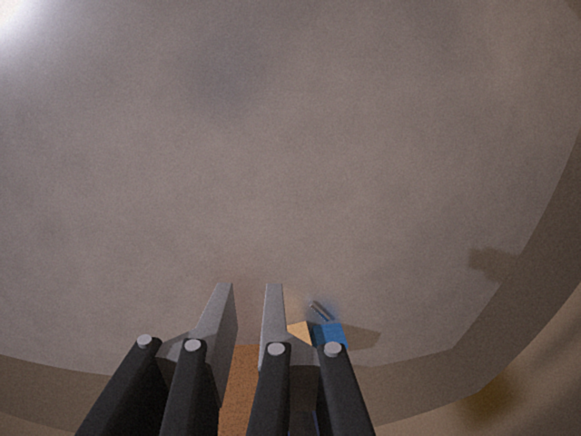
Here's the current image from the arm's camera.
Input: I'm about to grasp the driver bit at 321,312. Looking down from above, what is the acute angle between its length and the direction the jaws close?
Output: 58 deg
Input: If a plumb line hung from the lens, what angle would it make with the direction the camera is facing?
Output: 36 deg
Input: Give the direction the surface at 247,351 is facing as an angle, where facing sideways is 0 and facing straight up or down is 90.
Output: 0 deg
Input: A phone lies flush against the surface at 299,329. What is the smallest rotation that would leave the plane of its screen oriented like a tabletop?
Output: 90 deg
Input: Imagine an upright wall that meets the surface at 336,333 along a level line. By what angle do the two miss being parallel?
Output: 0 deg
